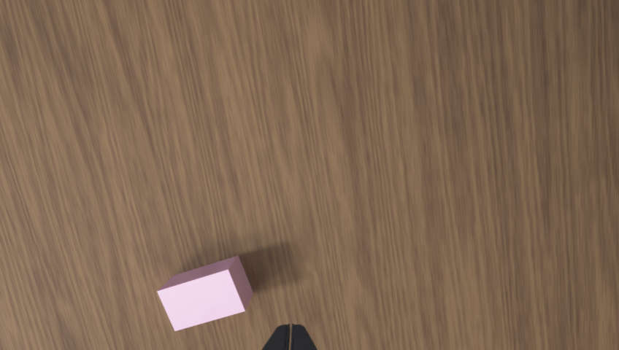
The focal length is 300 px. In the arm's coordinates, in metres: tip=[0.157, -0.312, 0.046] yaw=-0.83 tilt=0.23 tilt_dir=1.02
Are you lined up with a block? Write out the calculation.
Block: pixel (206, 293)
Spot straight below the gripper: (307, 247)
Gap right in the image ≈ -0.056 m
Gap up in the image ≈ -0.019 m
Image right, in the arm's axes = (cos(yaw), sin(yaw)) = (cos(-0.83), sin(-0.83)) = (0.675, -0.738)
Image up, in the arm's axes = (-sin(yaw), cos(yaw)) = (0.738, 0.675)
Move = gap right · image right + gap up · image up = -0.056 · (0.675, -0.738) + (-0.019) · (0.738, 0.675) = (-0.052, 0.029) m
New position = tip + move = (0.157, -0.312) + (-0.052, 0.029) = (0.105, -0.283) m
Distance to move = √((-0.052)² + 0.029²) = 0.060 m
Lined up (within 0.02 m)? 0.060 ≥ 0.02, so no
